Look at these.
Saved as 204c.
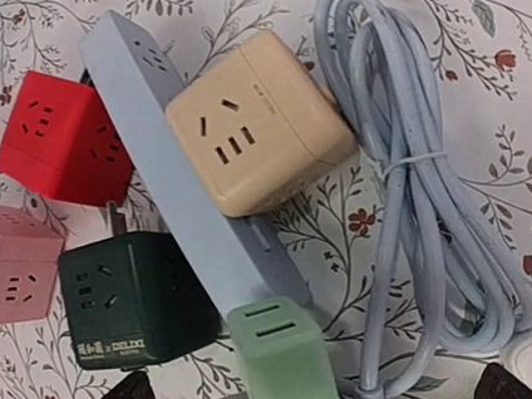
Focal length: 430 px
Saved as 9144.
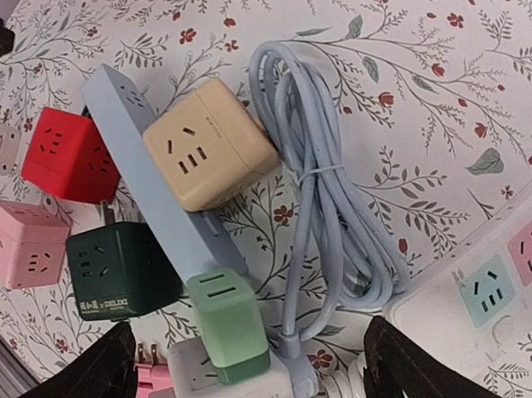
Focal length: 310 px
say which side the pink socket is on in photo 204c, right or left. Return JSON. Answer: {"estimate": "left"}
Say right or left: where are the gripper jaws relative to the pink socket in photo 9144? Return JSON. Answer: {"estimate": "right"}
